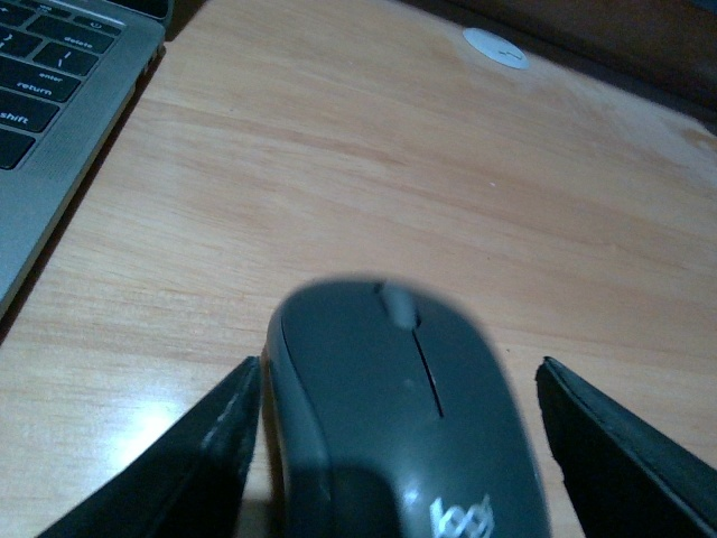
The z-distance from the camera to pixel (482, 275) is 19.2 cm.
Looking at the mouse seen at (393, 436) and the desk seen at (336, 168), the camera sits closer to the mouse.
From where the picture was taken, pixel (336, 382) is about 9.5 cm away.
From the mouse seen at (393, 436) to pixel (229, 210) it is 11.1 cm.
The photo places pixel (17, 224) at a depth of 11.8 cm.
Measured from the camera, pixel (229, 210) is 16.6 cm away.
